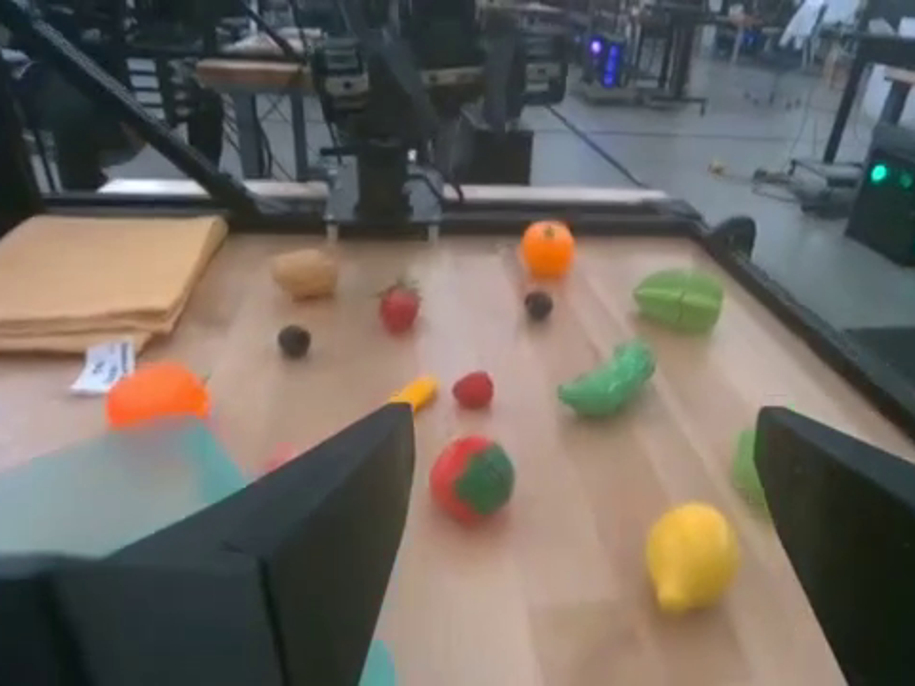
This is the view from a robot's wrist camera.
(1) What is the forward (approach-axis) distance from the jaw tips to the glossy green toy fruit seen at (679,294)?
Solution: 41.8 centimetres.
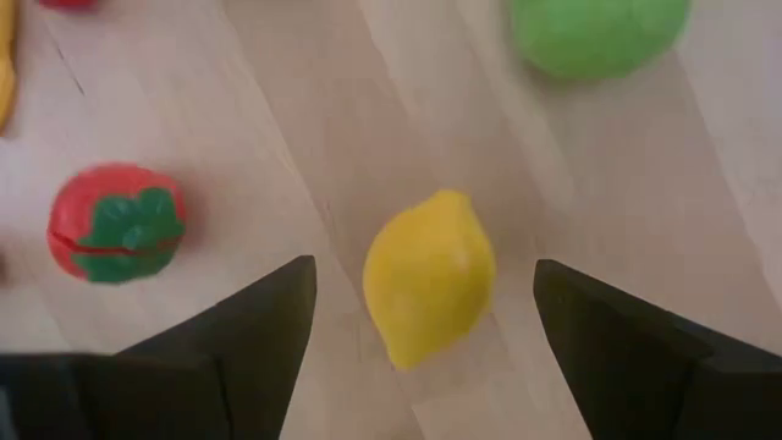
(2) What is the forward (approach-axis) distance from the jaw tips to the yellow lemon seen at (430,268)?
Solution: 0.7 centimetres.
